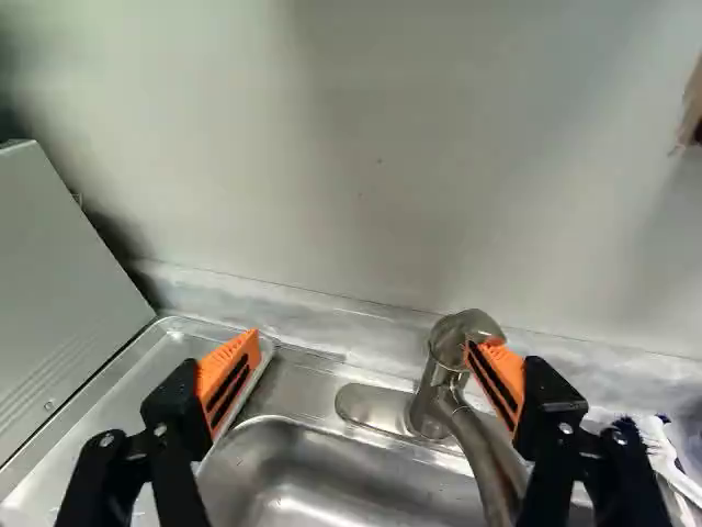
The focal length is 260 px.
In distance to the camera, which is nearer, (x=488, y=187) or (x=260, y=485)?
(x=488, y=187)

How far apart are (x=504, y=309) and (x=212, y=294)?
454 mm

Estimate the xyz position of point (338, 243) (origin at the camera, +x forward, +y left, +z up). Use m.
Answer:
(0.345, 0.030, 0.040)

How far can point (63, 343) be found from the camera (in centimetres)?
33.2

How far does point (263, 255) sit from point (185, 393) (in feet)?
1.00

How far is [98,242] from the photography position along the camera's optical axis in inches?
13.97

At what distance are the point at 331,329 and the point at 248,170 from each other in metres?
0.26

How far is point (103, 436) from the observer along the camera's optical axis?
0.10 m

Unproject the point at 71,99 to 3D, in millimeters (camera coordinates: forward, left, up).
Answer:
(308, 360, 218)

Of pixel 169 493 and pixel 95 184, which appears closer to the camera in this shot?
pixel 169 493

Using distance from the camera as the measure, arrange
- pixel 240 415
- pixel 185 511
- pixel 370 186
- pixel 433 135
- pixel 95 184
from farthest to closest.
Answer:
pixel 95 184
pixel 240 415
pixel 370 186
pixel 433 135
pixel 185 511

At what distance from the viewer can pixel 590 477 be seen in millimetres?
102

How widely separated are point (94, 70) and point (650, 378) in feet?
2.47

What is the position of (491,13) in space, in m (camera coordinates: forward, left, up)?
(0.183, -0.094, 0.187)

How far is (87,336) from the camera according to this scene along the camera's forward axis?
35.9 centimetres

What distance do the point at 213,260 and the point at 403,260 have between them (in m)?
0.31

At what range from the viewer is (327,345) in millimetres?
440

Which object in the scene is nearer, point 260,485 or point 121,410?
point 121,410

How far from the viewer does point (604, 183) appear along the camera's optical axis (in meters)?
0.23

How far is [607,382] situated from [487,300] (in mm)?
190

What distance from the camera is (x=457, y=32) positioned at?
193mm

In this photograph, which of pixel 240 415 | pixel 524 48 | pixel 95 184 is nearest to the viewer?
pixel 524 48

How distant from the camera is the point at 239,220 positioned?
36.2cm
